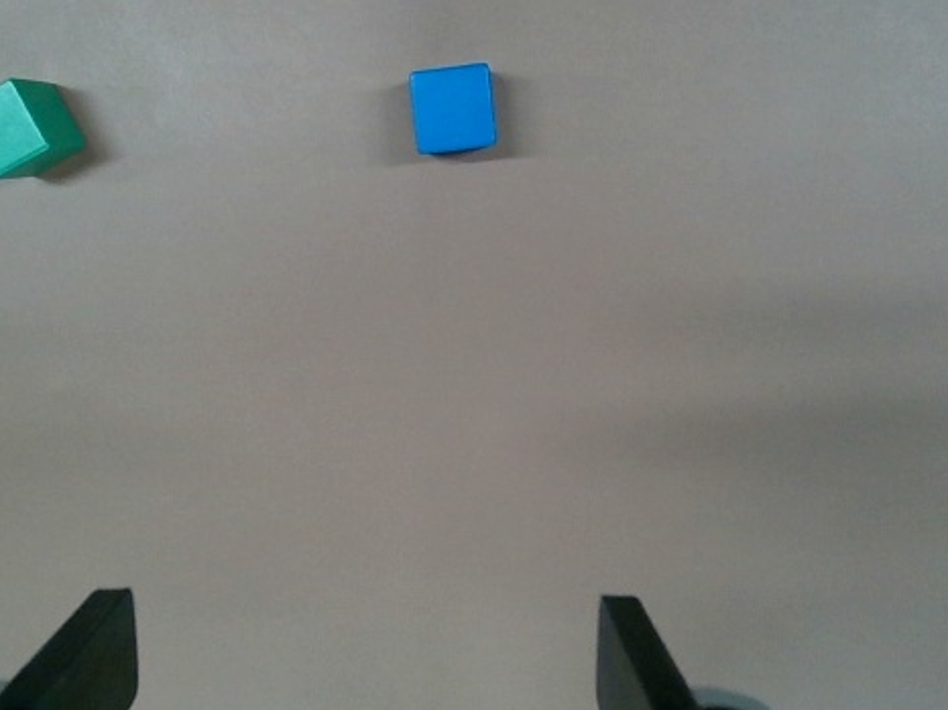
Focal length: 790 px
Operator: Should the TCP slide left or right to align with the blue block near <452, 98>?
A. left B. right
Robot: B
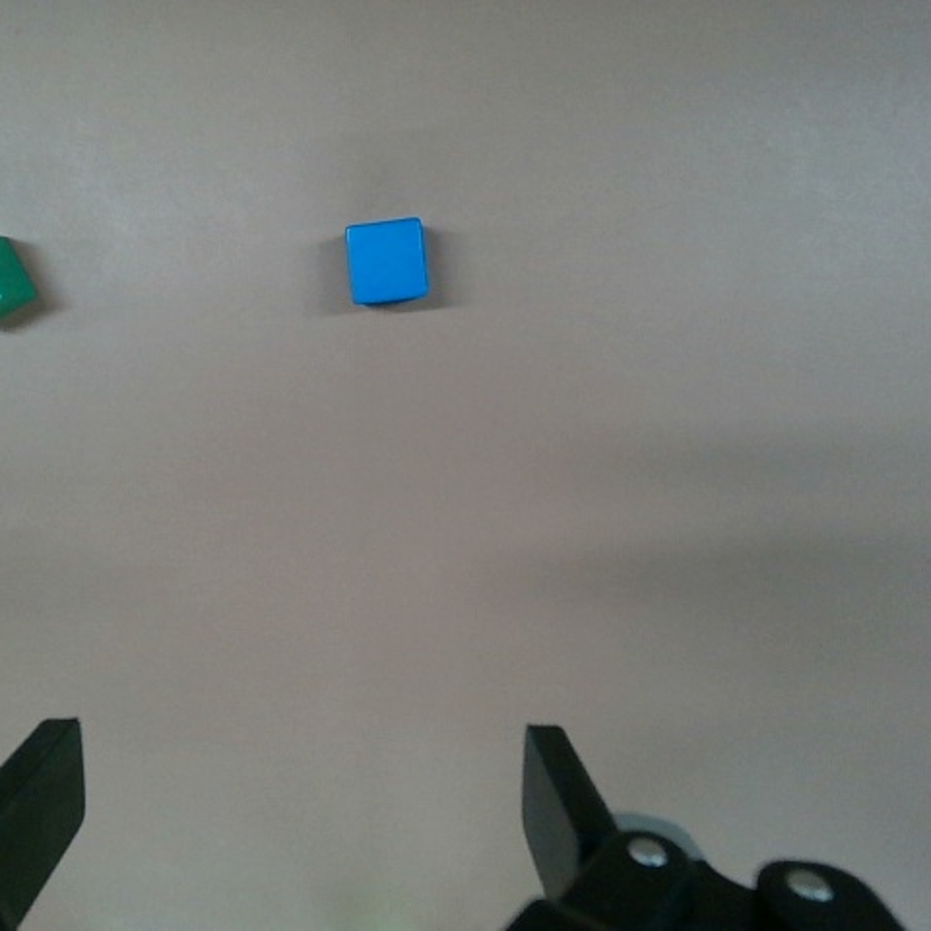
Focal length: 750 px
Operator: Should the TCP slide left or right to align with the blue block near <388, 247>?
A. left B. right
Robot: B
